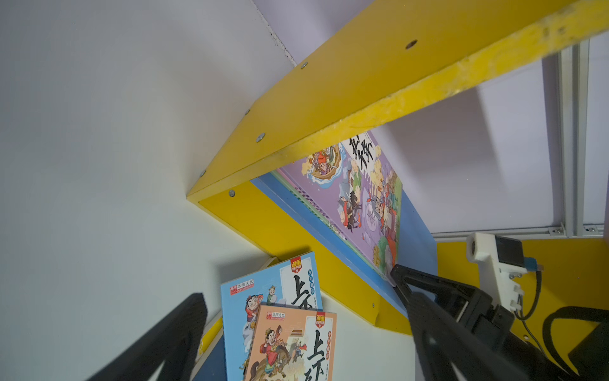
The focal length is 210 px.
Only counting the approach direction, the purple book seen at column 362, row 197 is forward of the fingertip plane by seventeen centimetres.
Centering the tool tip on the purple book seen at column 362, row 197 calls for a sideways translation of seven centimetres right.
